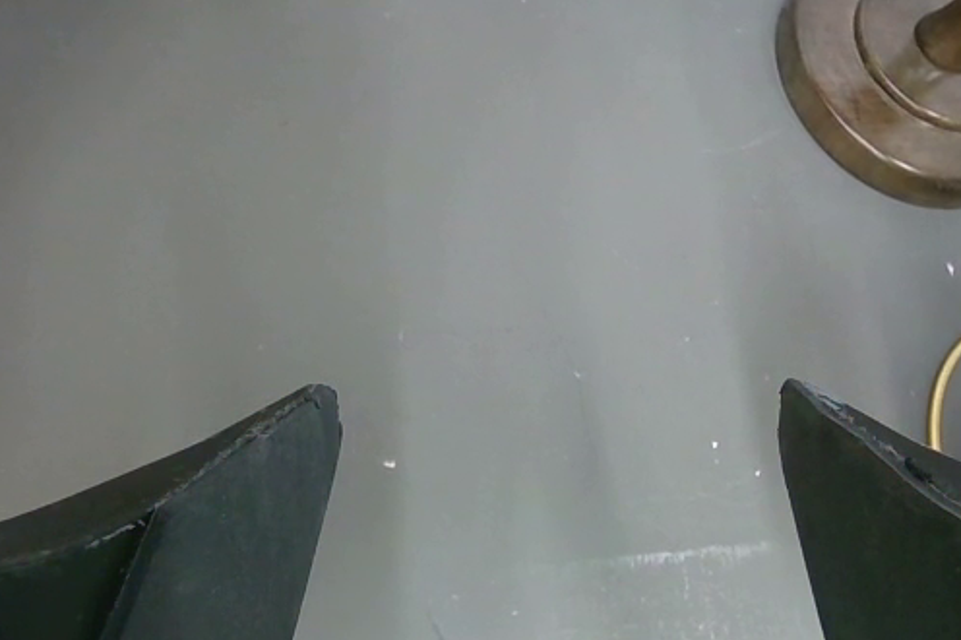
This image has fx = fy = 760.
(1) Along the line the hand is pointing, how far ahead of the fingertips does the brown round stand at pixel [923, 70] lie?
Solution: The brown round stand at pixel [923, 70]: 24.3 centimeters.
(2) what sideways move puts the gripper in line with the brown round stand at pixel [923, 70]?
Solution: About 17.8 centimeters to the right, I think.
